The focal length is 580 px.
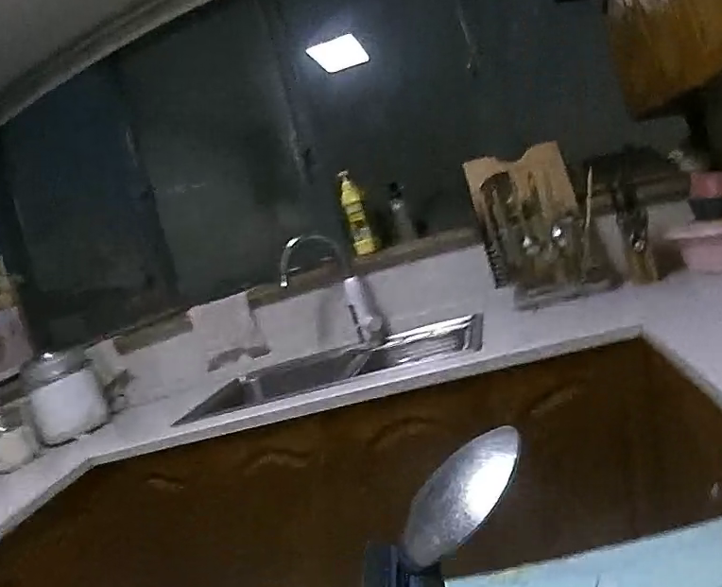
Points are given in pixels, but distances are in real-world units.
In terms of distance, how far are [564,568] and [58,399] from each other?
1.697 meters

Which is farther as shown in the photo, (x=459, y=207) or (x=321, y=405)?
(x=459, y=207)

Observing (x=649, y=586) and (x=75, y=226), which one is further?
(x=75, y=226)

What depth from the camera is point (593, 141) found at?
171.7cm

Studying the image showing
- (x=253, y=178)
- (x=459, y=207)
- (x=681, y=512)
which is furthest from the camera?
(x=253, y=178)

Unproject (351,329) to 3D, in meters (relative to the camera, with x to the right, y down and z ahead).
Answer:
(-0.031, 0.111, 1.803)

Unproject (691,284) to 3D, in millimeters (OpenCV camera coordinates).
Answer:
(818, -55, 1292)

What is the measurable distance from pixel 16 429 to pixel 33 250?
36.60 inches

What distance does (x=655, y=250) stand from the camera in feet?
4.839

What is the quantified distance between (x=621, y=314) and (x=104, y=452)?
1345mm

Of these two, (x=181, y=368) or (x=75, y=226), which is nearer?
(x=181, y=368)

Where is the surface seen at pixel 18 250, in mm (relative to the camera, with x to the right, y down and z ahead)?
(-1481, -249, 2221)

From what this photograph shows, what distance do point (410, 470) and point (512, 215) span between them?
70.5cm

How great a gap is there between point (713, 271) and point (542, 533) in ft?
2.649

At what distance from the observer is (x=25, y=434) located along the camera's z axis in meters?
1.617

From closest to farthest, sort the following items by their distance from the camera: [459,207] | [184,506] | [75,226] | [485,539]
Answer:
[485,539] → [184,506] → [459,207] → [75,226]

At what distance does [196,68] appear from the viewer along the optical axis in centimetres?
201.2

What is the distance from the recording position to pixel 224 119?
2008 millimetres

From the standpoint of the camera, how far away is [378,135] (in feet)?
6.179

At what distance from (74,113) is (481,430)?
2.022m

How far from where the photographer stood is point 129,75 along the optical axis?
81.41 inches

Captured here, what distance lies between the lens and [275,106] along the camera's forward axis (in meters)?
1.961

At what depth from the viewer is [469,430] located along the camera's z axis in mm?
1207
